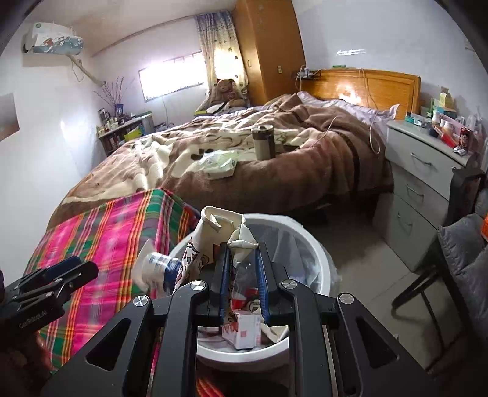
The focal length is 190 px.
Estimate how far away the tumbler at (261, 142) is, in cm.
68.8
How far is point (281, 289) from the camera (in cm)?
7.5
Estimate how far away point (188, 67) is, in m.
2.036
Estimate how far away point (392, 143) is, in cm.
53.2
